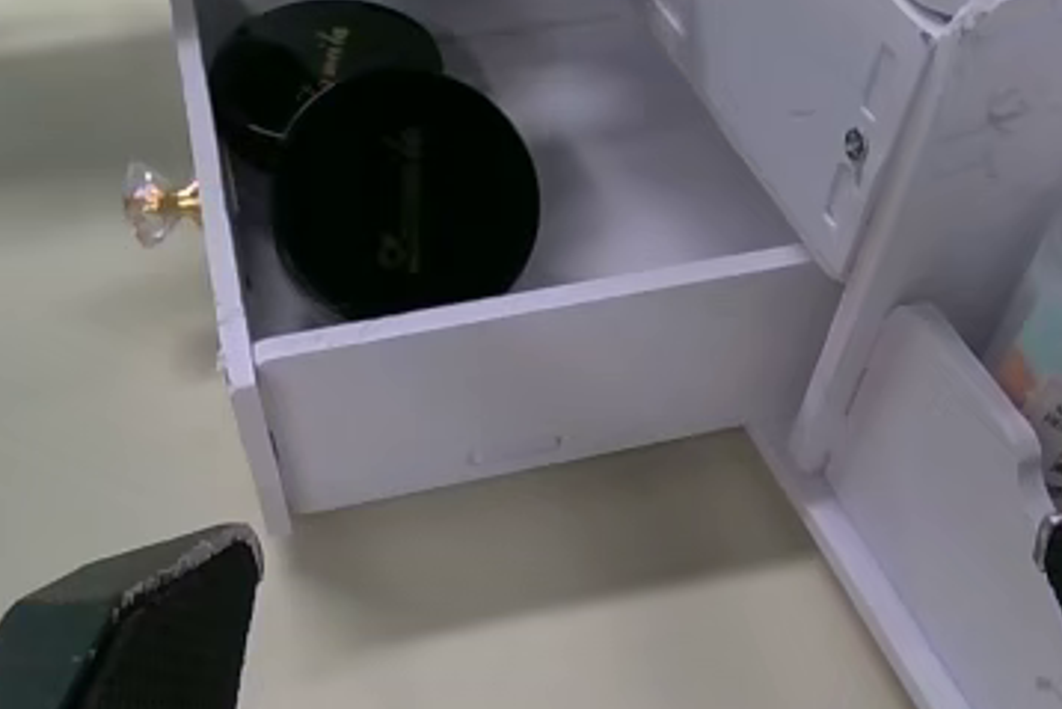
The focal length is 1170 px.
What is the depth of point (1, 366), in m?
0.256
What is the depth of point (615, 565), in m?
0.239
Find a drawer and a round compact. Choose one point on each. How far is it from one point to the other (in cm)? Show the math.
Drawer: pixel (663, 315), depth ≈ 21.1 cm
Round compact: pixel (407, 197), depth ≈ 22.8 cm
Gap in the image plane ≈ 5.5 cm
Depth gap = 22.8 − 21.1 = 1.7 cm
Straight-line distance = √(gap in the image plane² + depth gap²) = √(5.5² + 1.7²) = 5.8 cm
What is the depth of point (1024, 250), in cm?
20.0
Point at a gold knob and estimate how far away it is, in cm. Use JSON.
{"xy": [155, 203], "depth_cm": 24.8}
